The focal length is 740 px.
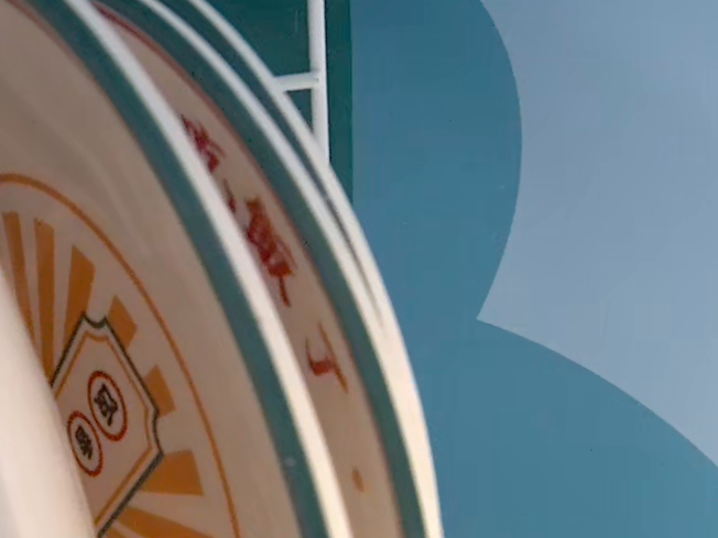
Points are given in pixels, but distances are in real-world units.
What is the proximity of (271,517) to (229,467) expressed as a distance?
0.01m

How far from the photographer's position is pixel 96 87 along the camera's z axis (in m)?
0.09

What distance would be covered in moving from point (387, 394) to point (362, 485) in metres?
0.01

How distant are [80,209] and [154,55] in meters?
0.03

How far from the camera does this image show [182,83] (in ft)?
0.39

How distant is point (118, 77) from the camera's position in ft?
0.29

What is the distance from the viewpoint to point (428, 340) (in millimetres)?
616

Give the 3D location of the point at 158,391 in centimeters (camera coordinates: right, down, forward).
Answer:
(-3.1, 1.8, 10.9)

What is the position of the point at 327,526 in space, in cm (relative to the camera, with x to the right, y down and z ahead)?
(-0.4, 2.7, 8.5)

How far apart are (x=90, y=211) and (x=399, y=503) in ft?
0.19

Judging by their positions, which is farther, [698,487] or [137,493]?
[698,487]

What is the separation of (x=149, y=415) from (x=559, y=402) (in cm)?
52.6

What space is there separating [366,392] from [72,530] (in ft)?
0.17

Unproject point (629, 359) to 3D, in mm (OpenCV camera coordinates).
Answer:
(172, 61, 584)

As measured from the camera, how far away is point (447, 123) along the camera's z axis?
56.7 cm

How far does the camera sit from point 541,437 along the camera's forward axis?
2.024 ft

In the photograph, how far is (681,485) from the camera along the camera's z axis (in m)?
0.60

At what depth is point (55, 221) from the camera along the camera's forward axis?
4.42 inches

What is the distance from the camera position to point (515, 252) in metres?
0.58
